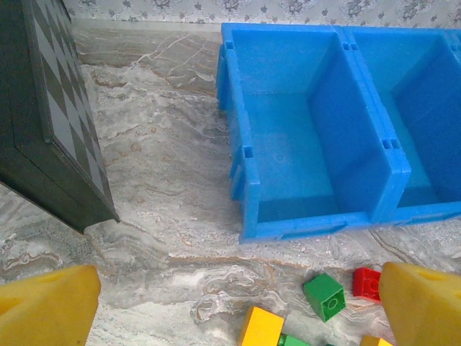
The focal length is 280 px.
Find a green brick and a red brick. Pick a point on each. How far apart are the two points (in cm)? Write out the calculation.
Green brick: pixel (324, 296), depth ≈ 29.2 cm
Red brick: pixel (367, 283), depth ≈ 31.2 cm
Difference across the image ≈ 5.5 cm
Depth difference = 31.2 - 29.2 = 2.0 cm
Straight-line distance = √(difference across the image² + depth difference²) = √(5.5² + 2.0²) = 5.9 cm
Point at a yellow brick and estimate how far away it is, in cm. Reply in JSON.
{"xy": [260, 327], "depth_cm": 27.0}
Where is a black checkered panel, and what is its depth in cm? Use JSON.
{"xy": [50, 130], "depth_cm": 17.4}
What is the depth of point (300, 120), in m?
0.417
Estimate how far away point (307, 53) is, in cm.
36.6
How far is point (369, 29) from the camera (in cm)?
35.3
